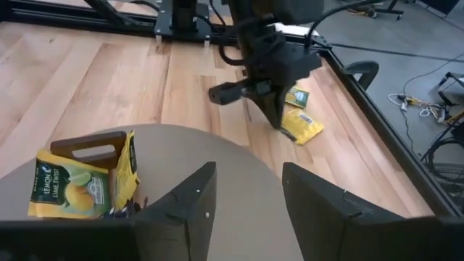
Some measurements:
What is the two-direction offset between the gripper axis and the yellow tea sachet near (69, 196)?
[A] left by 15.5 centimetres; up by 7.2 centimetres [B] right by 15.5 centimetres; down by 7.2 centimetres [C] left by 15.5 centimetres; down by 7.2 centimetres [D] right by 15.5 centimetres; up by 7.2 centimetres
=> [C] left by 15.5 centimetres; down by 7.2 centimetres
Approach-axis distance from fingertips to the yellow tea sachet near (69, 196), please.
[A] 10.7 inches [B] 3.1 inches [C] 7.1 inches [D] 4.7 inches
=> [B] 3.1 inches
